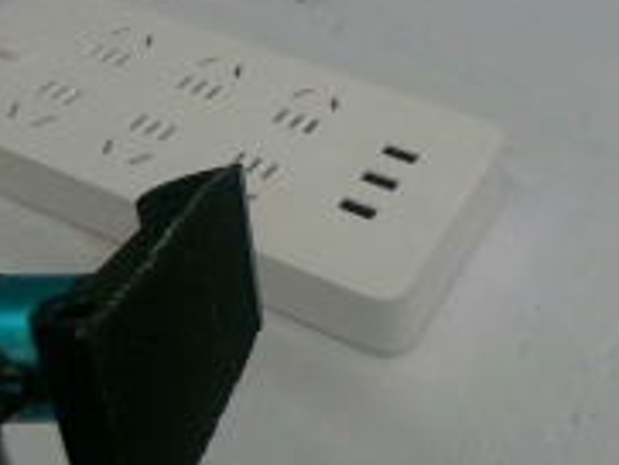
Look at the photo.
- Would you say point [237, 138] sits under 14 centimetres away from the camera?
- No
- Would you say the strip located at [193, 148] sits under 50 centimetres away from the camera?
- Yes
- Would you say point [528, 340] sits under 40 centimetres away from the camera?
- Yes
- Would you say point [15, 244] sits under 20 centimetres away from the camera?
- No
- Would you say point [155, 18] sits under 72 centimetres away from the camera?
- Yes
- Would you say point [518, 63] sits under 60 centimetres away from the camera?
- Yes
